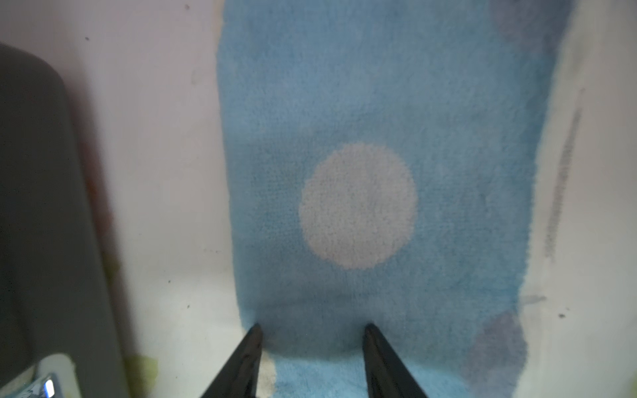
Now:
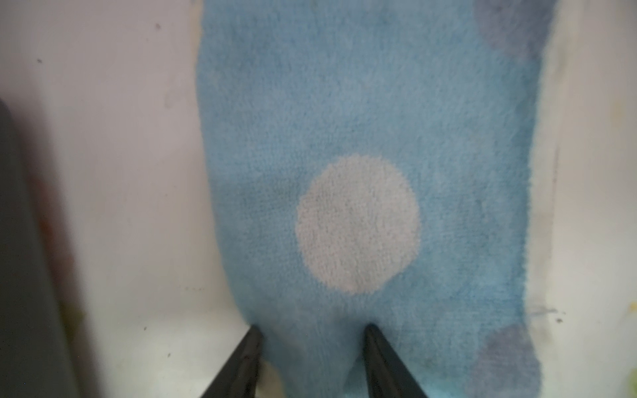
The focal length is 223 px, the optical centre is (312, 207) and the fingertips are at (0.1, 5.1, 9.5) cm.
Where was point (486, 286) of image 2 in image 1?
[486, 277]
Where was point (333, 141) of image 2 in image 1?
[339, 128]
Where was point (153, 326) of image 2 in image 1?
[176, 280]
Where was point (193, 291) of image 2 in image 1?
[210, 252]
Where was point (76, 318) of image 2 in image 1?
[114, 266]
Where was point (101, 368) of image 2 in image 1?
[133, 311]
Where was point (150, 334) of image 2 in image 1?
[173, 287]
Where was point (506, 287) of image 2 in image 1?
[506, 280]
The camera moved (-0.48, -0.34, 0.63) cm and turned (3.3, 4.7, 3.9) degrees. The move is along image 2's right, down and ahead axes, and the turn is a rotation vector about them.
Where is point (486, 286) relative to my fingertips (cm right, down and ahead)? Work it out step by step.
Match in image 1: (486, 277)
Lens distortion: small
With the camera's turn undone = (486, 277) rotated by (-3.3, -4.7, -3.9) degrees = (465, 276)
Shift in x = 465 - 486 = -21 px
Pixels from centre = 465 - 312 = 153 px
Depth = (focal length * move right - pixels from centre * move ahead) / shift = (223 * (-0.48) - 153 * 0.63) / (-21) = (-107.04 - 96.39) / (-21) = -203.43 / (-21) = 9.7 cm
Right of the camera ~ 7.6 cm
Down from the camera ~ 3.2 cm
From the fingertips = (right, down, depth) - fingertips = (7.6, 3.2, 9.7) - (0.1, 5.1, 9.5) = (7.5, -1.9, 0.2) cm
Between the fingers? no
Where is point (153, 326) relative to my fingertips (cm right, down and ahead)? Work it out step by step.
Match in image 1: (176, 280)
Lens distortion: small, but non-square pixels can throw off triangulation
Depth by eye ~ 9.7 cm
Right of the camera ~ -6.9 cm
Down from the camera ~ 4.8 cm
From the fingertips = (right, down, depth) - fingertips = (-6.9, 4.8, 9.7) - (0.1, 5.1, 9.5) = (-7.0, -0.3, 0.2) cm
Between the fingers? no
